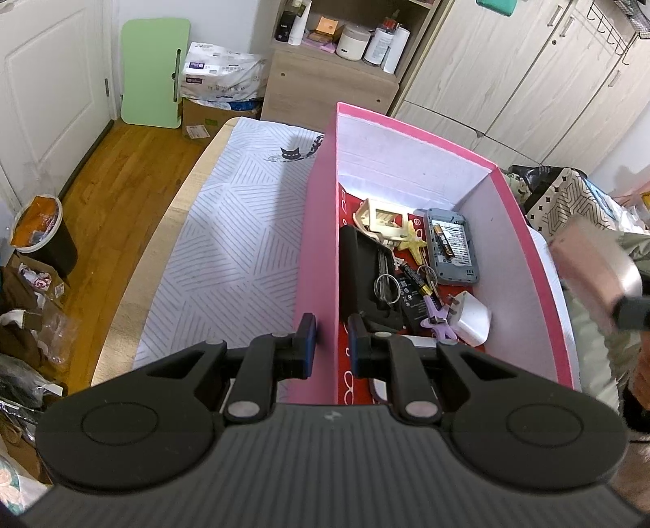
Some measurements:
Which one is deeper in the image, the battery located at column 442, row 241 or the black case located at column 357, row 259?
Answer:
battery
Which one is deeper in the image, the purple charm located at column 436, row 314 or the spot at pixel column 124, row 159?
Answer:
spot at pixel column 124, row 159
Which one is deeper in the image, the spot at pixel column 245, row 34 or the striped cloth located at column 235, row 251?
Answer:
spot at pixel column 245, row 34
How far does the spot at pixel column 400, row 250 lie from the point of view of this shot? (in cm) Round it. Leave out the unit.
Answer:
32
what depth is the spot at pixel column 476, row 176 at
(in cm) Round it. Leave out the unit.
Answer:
34
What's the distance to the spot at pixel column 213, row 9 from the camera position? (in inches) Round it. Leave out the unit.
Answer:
37
